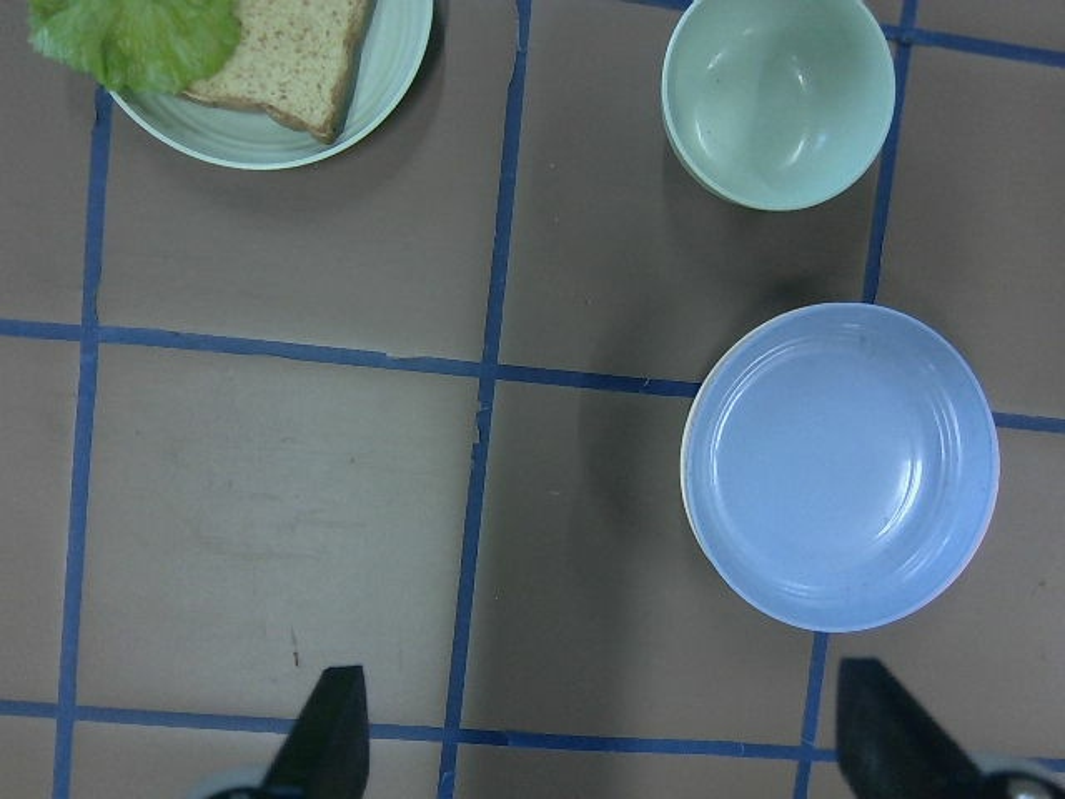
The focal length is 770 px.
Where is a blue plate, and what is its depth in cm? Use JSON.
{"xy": [841, 445], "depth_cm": 50.6}
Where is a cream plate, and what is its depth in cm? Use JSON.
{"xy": [238, 140], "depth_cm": 45.8}
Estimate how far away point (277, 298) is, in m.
0.479
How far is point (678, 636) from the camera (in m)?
0.517
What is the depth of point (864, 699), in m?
0.134
